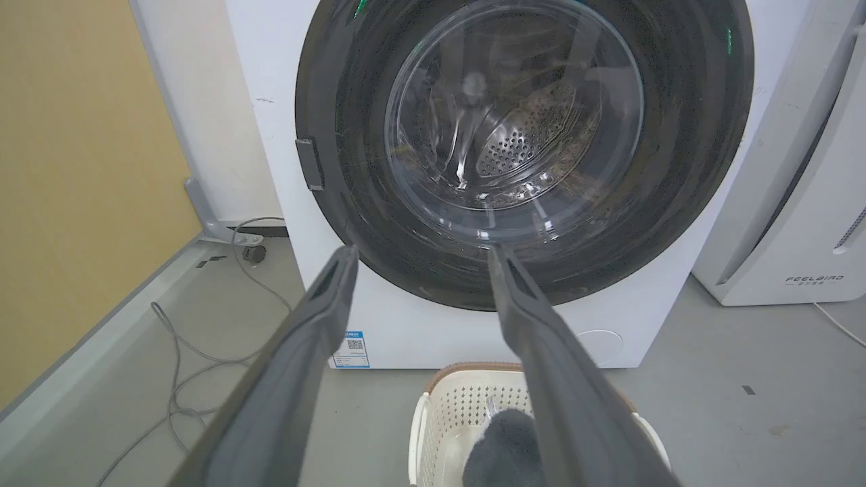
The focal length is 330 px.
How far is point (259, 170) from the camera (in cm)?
100.1
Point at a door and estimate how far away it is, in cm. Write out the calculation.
Pixel: (676, 169)
Opposite edges: (299, 155), (733, 155)
Size in pixels = 733 − 299 = 434 px
True size ≈ 48.1 cm
Depth = focal length × true size / size in pixels = 330 × 48.1 / 434 = 36.6 cm
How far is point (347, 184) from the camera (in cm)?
40.7
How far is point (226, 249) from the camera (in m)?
1.094
